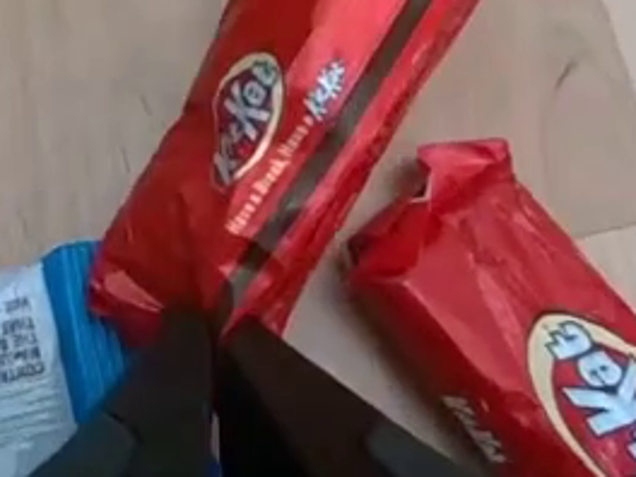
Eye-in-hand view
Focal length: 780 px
How far does the surface at (314, 148) lie from the point of view of this shot in mm? Just the number.
Answer:
102
How far does the surface at (555, 232) lie from the point of view of this shot in mm? Just the number.
Answer:
125
How far does the red KitKat bar at pixel (307, 92) lie from the point of view of this shot in mm? Just the number.
Answer:
101
How far does the surface at (384, 251) lie from the point of view of this shot in mm? Just the number.
Answer:
114
How far does the surface at (519, 401) lie from the point of view of this shot in mm? Just the number.
Answer:
113
How far does the surface at (169, 398) lie from the point of view of this shot in mm? Just the number.
Answer:
76
At what distance from the camera does the surface at (473, 410) appear in mm? Just the number.
Answer:
115
